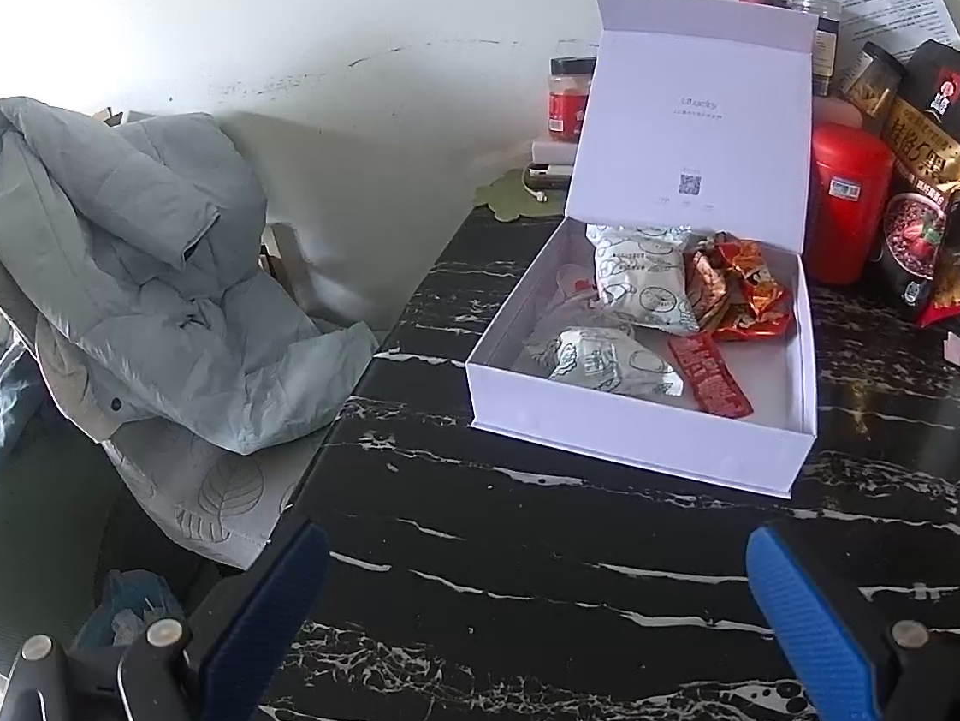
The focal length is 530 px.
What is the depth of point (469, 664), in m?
0.245
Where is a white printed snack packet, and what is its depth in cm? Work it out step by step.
Location: (639, 265)
Endpoints: (596, 282), (685, 277)
Apparent span = √((685 − 596)² + (282 − 277)²) = 89 px
Physical span ≈ 7.1 cm
Depth = focal length × physical span ÷ apparent span = 530 × 7.1 ÷ 89 = 42.3 cm
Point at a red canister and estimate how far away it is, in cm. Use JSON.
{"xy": [853, 163], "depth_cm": 39.8}
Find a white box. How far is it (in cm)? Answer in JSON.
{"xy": [696, 133], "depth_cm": 45.0}
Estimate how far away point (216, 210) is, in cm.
66.1
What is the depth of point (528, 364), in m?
0.408
